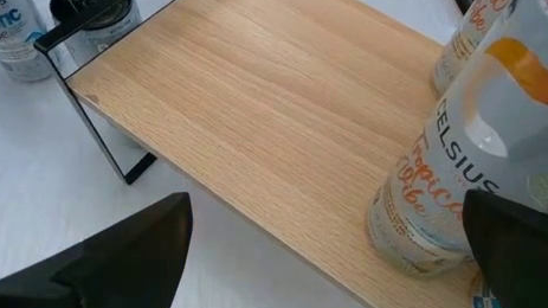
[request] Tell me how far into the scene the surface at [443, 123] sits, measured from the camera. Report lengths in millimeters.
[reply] The depth is 128 mm.
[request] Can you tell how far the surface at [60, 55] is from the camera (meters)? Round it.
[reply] That's 0.23 m.
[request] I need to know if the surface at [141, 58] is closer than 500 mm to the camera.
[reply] yep
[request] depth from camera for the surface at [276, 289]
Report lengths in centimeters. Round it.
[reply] That's 34 cm.
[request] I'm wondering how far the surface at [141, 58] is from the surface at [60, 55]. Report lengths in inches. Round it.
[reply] Roughly 2 in.
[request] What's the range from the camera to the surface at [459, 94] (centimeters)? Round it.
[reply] Its depth is about 12 cm.
